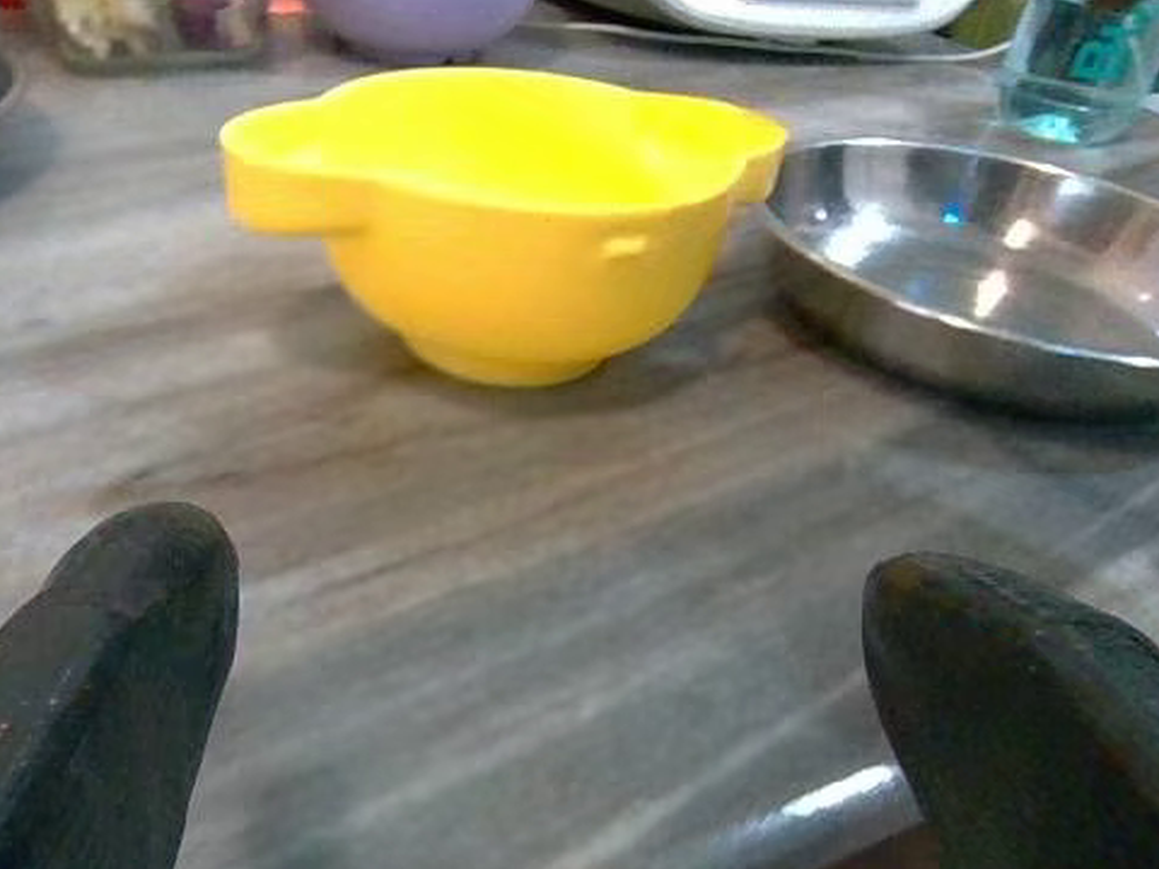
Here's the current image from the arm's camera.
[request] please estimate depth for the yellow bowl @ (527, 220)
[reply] roughly 20.1 cm
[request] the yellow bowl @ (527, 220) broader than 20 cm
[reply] no
